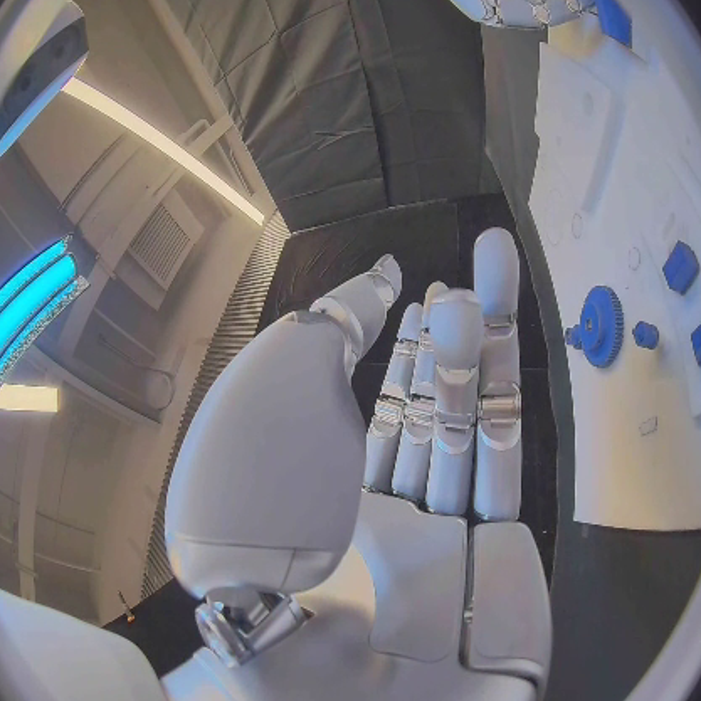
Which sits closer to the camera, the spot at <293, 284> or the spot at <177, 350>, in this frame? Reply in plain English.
That's the spot at <293, 284>.
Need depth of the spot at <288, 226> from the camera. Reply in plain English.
131.6 cm or so.
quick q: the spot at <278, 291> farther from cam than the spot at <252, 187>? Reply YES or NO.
NO
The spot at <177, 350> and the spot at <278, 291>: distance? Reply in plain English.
Roughly 97.8 cm in a straight line.
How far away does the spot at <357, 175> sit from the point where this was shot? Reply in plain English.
102.1 cm or so.
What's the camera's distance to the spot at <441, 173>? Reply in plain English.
92.5 cm, roughly.
